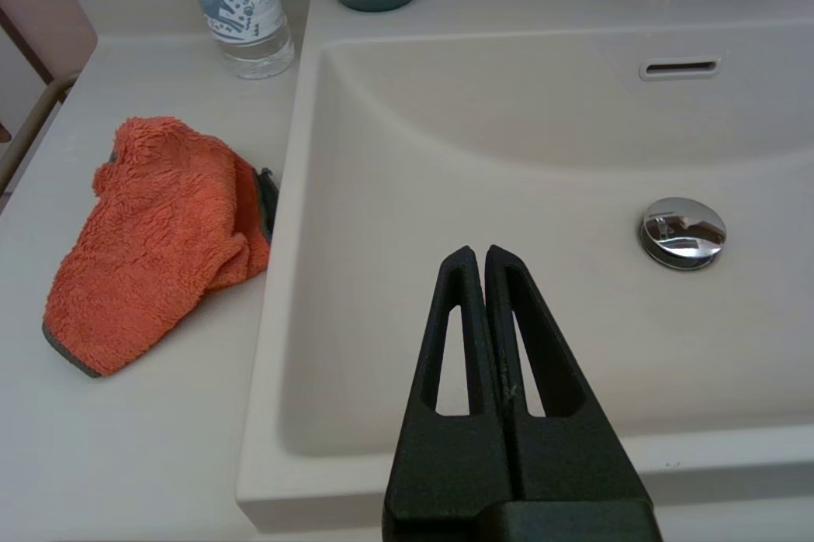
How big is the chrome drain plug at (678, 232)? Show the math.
True size ~ 6.6 cm
Endpoints: (641, 218), (721, 249)
Size in the image = sqrt((721 - 641)**2 + (249 - 218)**2) = 86 px
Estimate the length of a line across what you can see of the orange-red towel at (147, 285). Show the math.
True size ~ 16.6 cm
Endpoints: (103, 376), (219, 139)
Size in the image = sqrt((219 - 103)**2 + (376 - 139)**2) = 264 px
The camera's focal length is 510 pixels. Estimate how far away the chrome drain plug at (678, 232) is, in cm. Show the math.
Depth = focal length * true size / size in the image = 510 * 6.6 / 86 = 39.1 cm
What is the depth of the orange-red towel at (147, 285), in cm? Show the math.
Depth = focal length * true size / size in the image = 510 * 16.6 / 264 = 32.1 cm
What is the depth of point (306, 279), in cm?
28.0
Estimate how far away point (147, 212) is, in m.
0.293
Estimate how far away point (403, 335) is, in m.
0.334
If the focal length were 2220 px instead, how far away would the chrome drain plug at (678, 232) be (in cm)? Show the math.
Depth = focal length * true size / size in the image = 2220 * 6.6 / 86 = 170.4 cm
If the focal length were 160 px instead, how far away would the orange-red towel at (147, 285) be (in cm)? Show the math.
Depth = focal length * true size / size in the image = 160 * 16.6 / 264 = 10.1 cm
